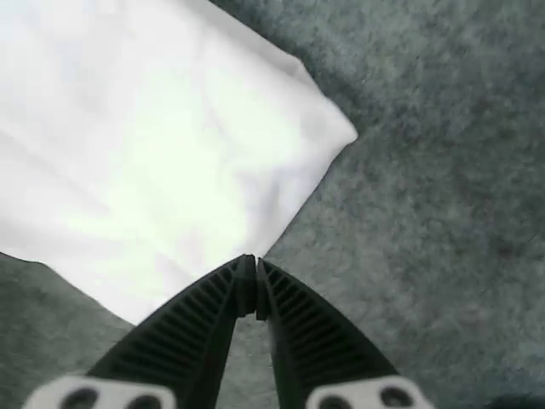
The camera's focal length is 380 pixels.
<question>the depth at pixel [400, 222]?
Options: 3.5 inches | 7.5 inches</question>
<answer>7.5 inches</answer>
<question>Guess how far the white shirt located at [163, 145] is from the lens.
Options: 6.6 inches | 14.0 inches</question>
<answer>6.6 inches</answer>
<question>Which is farther from the spot the photo was taken from, pixel [329, 109] or pixel [347, 215]?
Options: pixel [329, 109] | pixel [347, 215]</question>
<answer>pixel [347, 215]</answer>
<question>Report the depth value at pixel [106, 250].
Options: 7.5 inches | 3.8 inches</question>
<answer>7.5 inches</answer>
